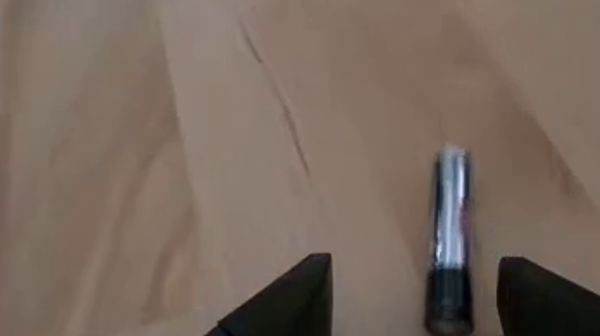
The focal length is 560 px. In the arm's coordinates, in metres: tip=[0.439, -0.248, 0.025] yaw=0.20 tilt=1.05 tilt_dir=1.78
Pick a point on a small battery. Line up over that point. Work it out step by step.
Small battery: at (449, 307)
Where the gripper would land: (411, 312)
Gap right in the image ≈ 0.008 m
Gap up in the image ≈ -0.002 m
Image right, in the arm's axes = (cos(yaw), sin(yaw)) = (cos(0.20), sin(0.20)) = (0.980, 0.199)
Image up, in the arm's axes = (-sin(yaw), cos(yaw)) = (-0.199, 0.980)
Move = gap right × image right + gap up × image up = 0.008 × (0.980, 0.199) + (-0.002) × (-0.199, 0.980) = (0.008, 0.000) m
Target = tip + move = (0.439, -0.248) + (0.008, 0.000) = (0.447, -0.248) m
Length of the move = √(0.008² + 0.000²) = 0.008 m
Lined up before the move (within 0.02 m)? 0.008 < 0.02, so yes
